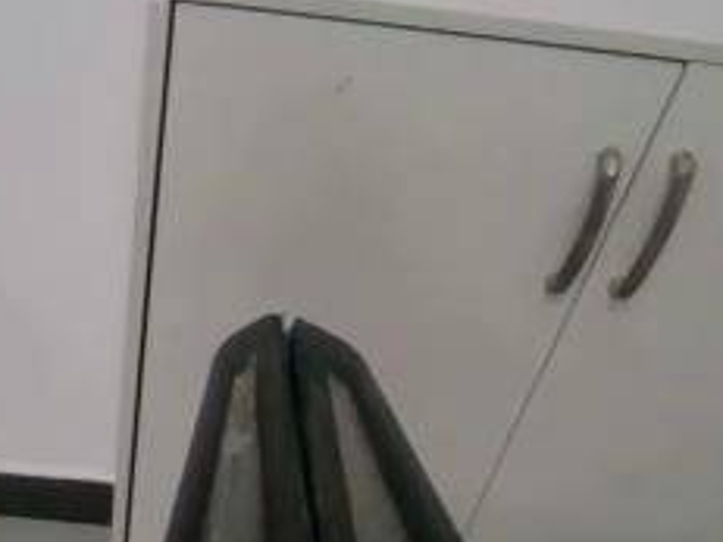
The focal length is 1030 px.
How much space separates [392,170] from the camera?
17.07 inches

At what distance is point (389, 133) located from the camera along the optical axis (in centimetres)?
42.1

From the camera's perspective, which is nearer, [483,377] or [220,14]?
[220,14]

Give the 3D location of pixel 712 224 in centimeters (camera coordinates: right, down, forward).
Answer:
(14.7, -1.8, 47.5)

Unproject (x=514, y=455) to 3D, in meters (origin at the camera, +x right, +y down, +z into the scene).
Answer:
(0.080, 0.099, 0.563)

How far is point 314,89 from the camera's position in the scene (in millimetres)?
403

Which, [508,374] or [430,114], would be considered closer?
[430,114]

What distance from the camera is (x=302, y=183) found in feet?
1.411

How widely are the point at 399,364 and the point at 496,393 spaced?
0.184 feet

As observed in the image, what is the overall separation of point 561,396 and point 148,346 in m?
0.210

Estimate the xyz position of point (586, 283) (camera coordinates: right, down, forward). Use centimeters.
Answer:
(9.9, 0.7, 48.9)

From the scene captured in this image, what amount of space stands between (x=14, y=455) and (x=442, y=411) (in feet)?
1.581

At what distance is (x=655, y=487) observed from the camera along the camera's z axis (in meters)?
0.592

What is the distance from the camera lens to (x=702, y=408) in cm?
55.2

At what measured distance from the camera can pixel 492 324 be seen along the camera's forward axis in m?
0.498

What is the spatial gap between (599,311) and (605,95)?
0.376 ft

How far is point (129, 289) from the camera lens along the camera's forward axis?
450mm

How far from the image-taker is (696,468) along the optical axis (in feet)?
1.911

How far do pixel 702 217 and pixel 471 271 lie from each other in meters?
0.098

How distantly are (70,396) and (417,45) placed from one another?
52.6cm

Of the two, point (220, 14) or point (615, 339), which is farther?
point (615, 339)
